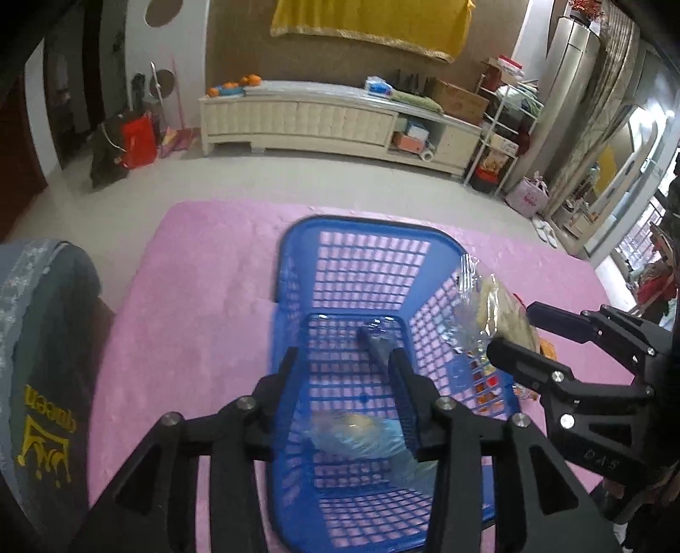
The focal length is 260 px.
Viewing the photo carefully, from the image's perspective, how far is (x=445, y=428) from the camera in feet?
0.214

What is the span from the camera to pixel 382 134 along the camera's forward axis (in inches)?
51.20

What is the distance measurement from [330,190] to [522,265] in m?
0.960

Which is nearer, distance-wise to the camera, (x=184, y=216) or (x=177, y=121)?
(x=184, y=216)

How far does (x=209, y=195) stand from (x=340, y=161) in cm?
75.2

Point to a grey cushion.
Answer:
(38, 383)

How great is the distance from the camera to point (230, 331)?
27.2cm

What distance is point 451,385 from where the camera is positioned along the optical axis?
0.719 feet

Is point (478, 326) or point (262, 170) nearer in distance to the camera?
point (478, 326)

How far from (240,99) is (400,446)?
4.977ft

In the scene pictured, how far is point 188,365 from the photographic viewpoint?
0.777 ft

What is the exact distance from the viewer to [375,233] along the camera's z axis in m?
0.234

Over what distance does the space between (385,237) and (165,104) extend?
6.267 ft

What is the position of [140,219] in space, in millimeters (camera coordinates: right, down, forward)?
(-939, -305, 896)

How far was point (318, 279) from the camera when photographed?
0.270 m

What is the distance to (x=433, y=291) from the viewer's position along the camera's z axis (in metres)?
0.266

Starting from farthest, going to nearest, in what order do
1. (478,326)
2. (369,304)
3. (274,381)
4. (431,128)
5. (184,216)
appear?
(431,128) → (184,216) → (369,304) → (478,326) → (274,381)

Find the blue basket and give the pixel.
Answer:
(293, 263)

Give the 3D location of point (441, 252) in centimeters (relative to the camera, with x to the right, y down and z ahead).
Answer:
(9.7, -3.4, 24.6)

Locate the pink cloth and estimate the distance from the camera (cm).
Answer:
(192,298), 28.4 cm
